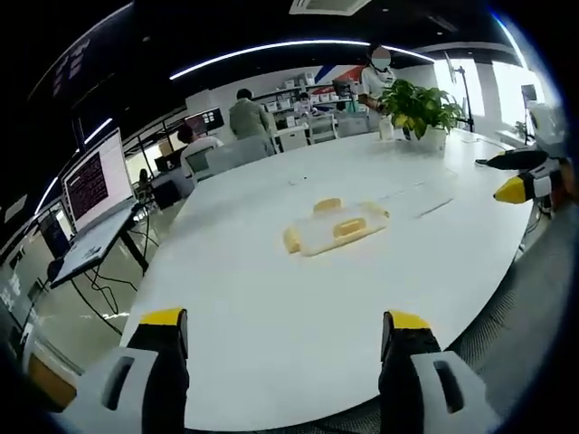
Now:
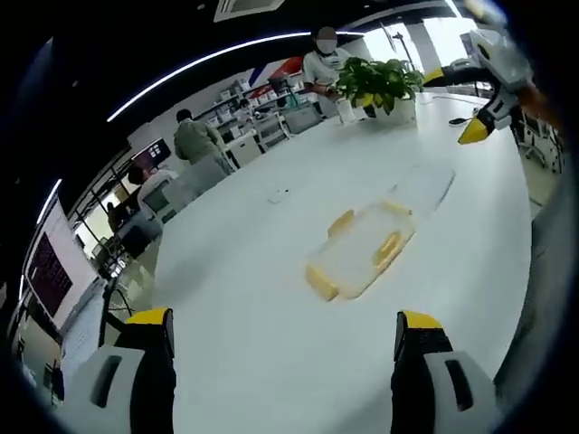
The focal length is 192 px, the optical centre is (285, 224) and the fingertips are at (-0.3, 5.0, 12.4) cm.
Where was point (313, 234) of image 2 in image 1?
[305, 210]
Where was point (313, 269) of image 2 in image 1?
[290, 230]
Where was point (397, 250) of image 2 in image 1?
[360, 234]
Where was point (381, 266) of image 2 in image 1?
[339, 239]
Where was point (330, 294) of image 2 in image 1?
[292, 247]
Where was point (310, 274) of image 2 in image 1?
[287, 233]
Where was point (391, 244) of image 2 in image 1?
[352, 225]
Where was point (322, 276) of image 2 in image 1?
[293, 235]
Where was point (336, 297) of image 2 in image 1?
[298, 252]
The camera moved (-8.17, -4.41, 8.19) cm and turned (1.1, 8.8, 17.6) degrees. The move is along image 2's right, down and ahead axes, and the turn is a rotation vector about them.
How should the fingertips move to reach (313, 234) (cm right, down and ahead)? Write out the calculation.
Same point in image 1: (305, 210)
Lens distortion: small
Corrected for the turn = (305, 210) rotated by (-1.1, -8.8, -17.6) degrees = (271, 213)
Parallax in x = 271 - 313 = -42 px
Pixels from centre = 271 - 285 = -14 px
Depth = (focal length * move right - pixels from centre * move ahead) / parallax = (192 * (-8.17) - (-14) * 8.19) / (-42) = (-1568.64 - (-114.66)) / (-42) = -1453.98 / (-42) = 34.6 cm
Right of the camera = (x - centre x) * depth / focal length = (313 - 285) * 34.6 / 192 = 5.0 cm
Down from the camera = (y - centre y) * depth / focal length = (234 - 224) * 34.6 / 192 = 1.8 cm
Offset = (right, down, depth) - fingertips = (5.0, 1.8, 34.6) - (-0.3, 5.0, 12.4) = (5.3, -3.2, 22.2) cm
Would the fingertips close on that exact spot? no
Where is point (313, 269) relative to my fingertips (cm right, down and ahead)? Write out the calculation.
Same point in image 1: (290, 230)
Lens distortion: small
Corrected for the turn = (290, 230) rotated by (-1.1, -8.8, -17.6) degrees = (263, 236)
Parallax in x = 263 - 313 = -50 px
Pixels from centre = 263 - 285 = -22 px
Depth = (focal length * move right - pixels from centre * move ahead) / parallax = (192 * (-8.17) - (-22) * 8.19) / (-50) = (-1568.64 - (-180.18)) / (-50) = -1388.46 / (-50) = 27.8 cm
Right of the camera ~ 4.1 cm
Down from the camera ~ 6.8 cm
Offset = (right, down, depth) - fingertips = (4.1, 6.8, 27.8) - (-0.3, 5.0, 12.4) = (4.4, 1.8, 15.4) cm
Would the fingertips close on that exact spot? no
